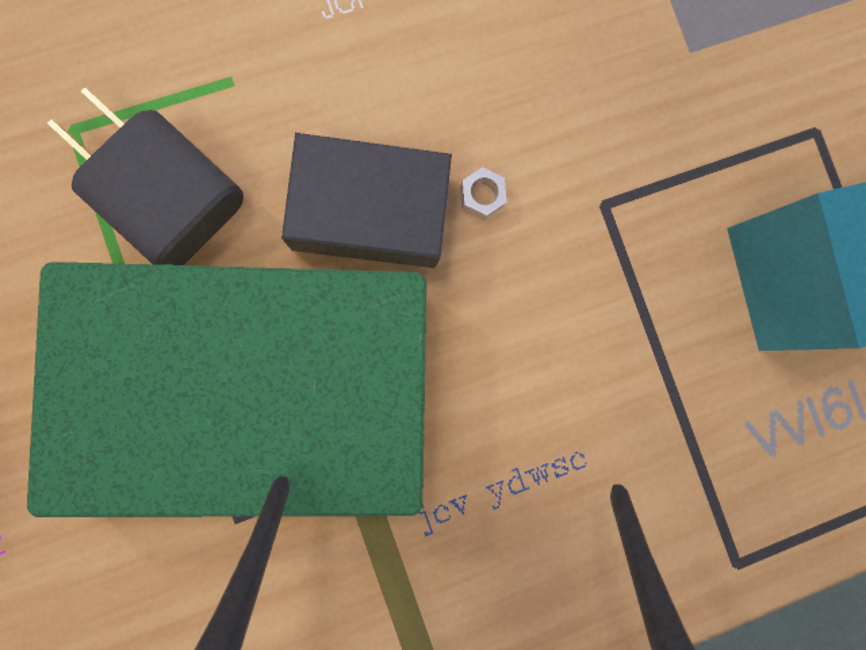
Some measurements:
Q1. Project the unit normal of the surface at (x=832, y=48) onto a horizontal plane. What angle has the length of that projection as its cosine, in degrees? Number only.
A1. 90

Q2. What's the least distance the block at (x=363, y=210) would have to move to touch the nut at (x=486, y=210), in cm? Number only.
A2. 0.5

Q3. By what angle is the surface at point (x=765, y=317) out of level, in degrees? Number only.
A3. 90

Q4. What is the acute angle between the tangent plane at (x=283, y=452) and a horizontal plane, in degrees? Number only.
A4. 0

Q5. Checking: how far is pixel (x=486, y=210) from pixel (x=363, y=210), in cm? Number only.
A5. 3.9

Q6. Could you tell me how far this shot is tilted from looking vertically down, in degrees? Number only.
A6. 6

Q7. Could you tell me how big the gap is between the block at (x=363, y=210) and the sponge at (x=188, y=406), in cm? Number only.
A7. 0.6

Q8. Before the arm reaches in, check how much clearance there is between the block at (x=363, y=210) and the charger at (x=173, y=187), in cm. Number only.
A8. 1.5

